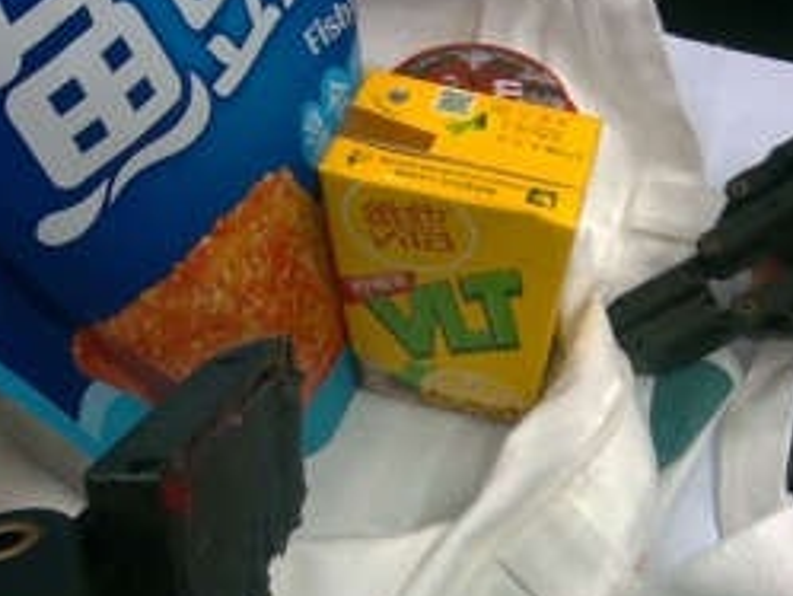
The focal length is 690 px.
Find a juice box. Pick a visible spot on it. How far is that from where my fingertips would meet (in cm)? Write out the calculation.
Where the fingertips would meet: at (543, 406), depth ≈ 11.4 cm
Juice box: at (453, 167), depth ≈ 16.4 cm
Ahead = object depth - fingertip depth = 16.4 - 11.4 = 5.0 cm
Right of the fingertips ≈ -1.7 cm
Down from the fingertips ≈ -5.3 cm
Distance = sqrt(ahead^2 + right^2 + down^2) = sqrt(5.0^2 + (-1.7)^2 + (-5.3)^2) = 7.5 cm
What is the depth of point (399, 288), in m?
0.19
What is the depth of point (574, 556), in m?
0.17
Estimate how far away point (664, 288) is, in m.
0.23
